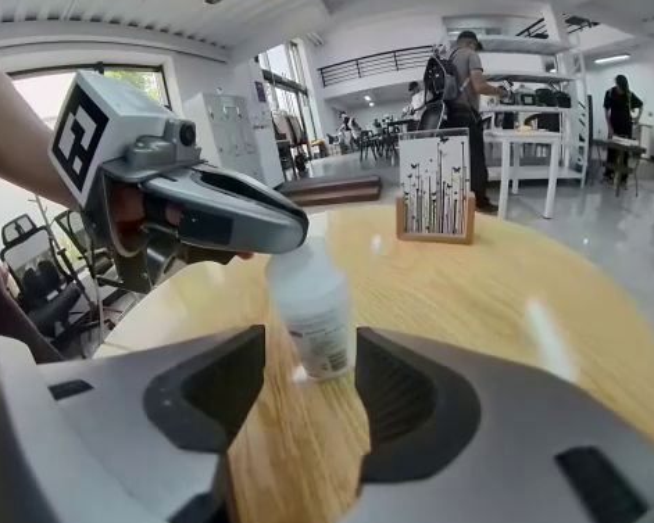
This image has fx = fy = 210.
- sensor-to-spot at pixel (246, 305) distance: 9.3 inches
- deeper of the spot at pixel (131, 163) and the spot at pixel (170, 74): the spot at pixel (170, 74)
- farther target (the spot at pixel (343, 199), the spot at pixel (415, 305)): the spot at pixel (343, 199)
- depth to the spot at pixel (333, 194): 117.0 inches
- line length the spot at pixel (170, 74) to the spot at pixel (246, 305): 140.0 inches
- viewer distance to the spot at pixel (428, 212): 10.4 inches
